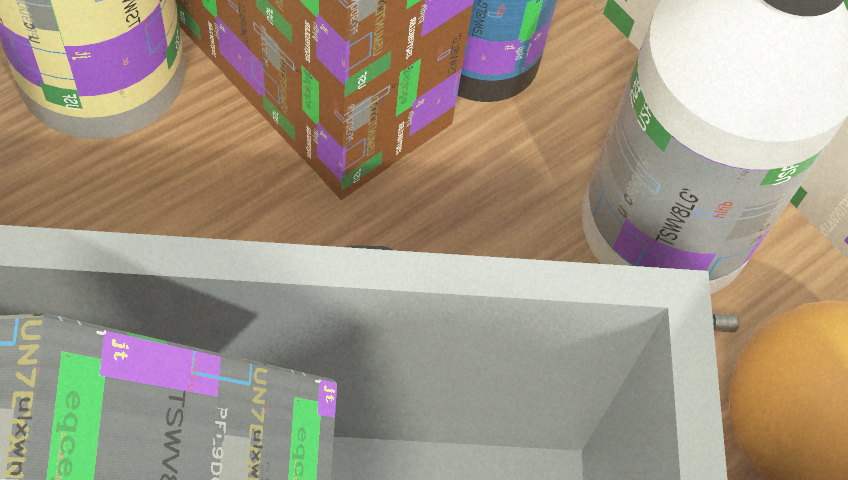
<question>Which has more distance from the camera: pixel (266, 341) or pixel (567, 452)?</question>
<answer>pixel (567, 452)</answer>
<question>How much distance separates the camera from pixel (606, 106)? [cm]</question>
<answer>49.0 cm</answer>
<question>If you measured straight from pixel (567, 452) to pixel (37, 189) with a ruler, what would you get? [cm]</question>
<answer>22.0 cm</answer>
<question>camera to pixel (19, 264) distance pls
[cm]</question>
<answer>30.4 cm</answer>
<question>Looking at this photo, what's the depth of pixel (771, 358)? [cm]</question>
<answer>38.4 cm</answer>
<question>Give me the range from the camera to pixel (37, 189). [cm]</question>
<answer>45.1 cm</answer>
<question>Guess how far pixel (247, 206) is from the lens. [cm]</question>
<answer>45.5 cm</answer>
